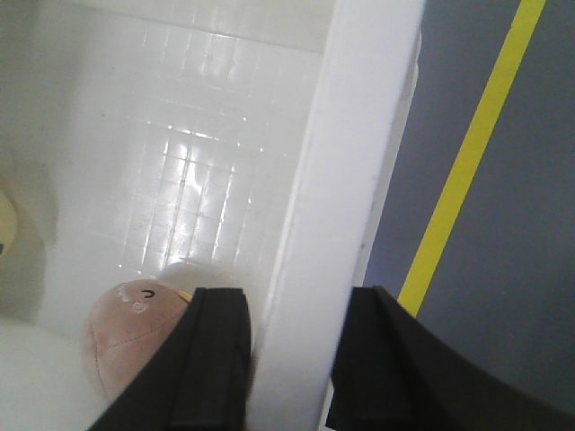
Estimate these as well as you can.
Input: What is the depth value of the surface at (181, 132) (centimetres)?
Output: 33.1
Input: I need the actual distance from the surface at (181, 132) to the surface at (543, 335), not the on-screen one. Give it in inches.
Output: 41.3
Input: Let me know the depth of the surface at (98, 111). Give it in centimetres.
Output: 34.3
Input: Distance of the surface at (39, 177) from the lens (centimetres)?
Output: 35.5
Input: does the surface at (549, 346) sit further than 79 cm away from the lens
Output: Yes
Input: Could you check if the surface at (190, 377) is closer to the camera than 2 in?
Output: No
